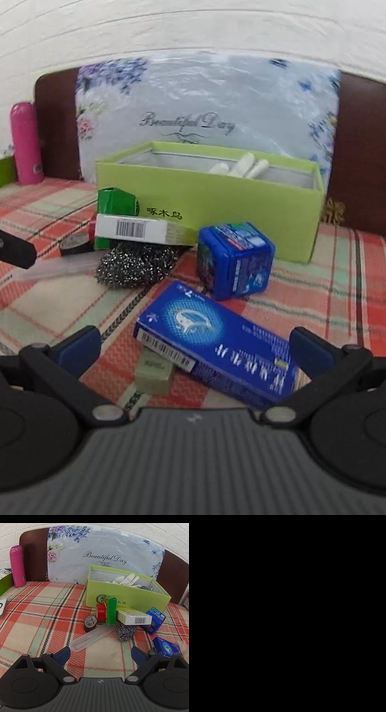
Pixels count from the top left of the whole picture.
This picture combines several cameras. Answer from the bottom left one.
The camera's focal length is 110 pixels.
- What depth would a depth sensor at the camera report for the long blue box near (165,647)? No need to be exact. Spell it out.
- twenty centimetres
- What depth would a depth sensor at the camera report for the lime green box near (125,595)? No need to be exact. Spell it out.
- thirty centimetres
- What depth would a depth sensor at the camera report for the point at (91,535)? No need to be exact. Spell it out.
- thirty-two centimetres
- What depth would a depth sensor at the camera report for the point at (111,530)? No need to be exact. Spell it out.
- thirty-one centimetres
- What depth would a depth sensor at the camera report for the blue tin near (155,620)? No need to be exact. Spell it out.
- twenty-five centimetres
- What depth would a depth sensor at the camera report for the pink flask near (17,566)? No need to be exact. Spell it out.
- thirty-four centimetres
